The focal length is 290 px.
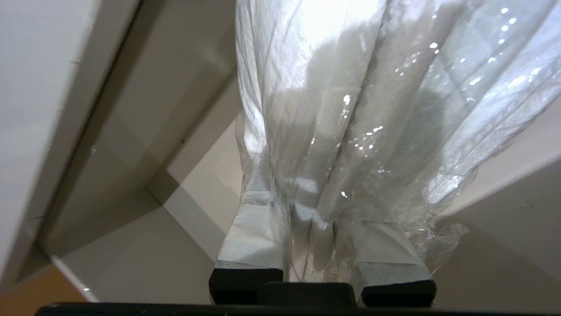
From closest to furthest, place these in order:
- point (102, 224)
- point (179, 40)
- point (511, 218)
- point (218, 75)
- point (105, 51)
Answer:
point (105, 51) < point (179, 40) < point (511, 218) < point (218, 75) < point (102, 224)

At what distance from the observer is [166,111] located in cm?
27.0

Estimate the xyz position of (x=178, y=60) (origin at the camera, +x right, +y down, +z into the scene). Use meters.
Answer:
(-0.074, -0.074, 0.208)

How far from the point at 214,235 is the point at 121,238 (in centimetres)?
13.2

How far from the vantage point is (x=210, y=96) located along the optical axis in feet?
1.124

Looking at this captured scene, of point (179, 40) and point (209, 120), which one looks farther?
point (209, 120)

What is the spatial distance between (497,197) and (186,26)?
29.9 centimetres

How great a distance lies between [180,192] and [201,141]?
103 millimetres

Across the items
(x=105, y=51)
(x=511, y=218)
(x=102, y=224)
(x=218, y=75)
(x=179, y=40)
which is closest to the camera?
(x=105, y=51)

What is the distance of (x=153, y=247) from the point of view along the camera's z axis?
1.357 feet

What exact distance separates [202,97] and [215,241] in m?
0.244

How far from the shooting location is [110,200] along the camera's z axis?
1.213 ft

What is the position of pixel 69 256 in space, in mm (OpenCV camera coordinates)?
(-251, 112, 341)

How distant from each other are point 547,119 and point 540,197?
0.242 feet

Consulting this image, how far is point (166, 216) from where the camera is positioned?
0.459 m

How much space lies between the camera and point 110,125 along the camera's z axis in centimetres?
20.9

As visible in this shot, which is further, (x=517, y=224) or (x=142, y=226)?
(x=142, y=226)

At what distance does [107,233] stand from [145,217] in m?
0.060

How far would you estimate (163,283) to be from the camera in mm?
390

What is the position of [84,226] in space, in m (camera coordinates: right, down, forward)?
(-0.247, 0.081, 0.360)

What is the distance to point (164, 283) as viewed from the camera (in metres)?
0.391

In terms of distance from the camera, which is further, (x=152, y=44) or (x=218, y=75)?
(x=218, y=75)

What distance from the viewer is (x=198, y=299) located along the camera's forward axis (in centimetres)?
41.0
